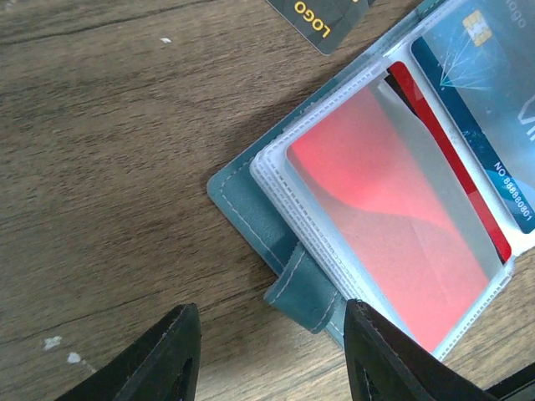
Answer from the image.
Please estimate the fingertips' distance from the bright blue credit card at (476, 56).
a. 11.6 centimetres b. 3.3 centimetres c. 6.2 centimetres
a
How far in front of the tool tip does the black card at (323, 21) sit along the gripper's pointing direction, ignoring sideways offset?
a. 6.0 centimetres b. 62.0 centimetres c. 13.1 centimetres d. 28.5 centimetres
a
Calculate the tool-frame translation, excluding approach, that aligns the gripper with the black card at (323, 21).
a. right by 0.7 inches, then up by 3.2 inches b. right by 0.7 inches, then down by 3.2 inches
a
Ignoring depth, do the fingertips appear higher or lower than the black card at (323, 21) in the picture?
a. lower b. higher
a
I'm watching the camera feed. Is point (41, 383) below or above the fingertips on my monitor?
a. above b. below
b
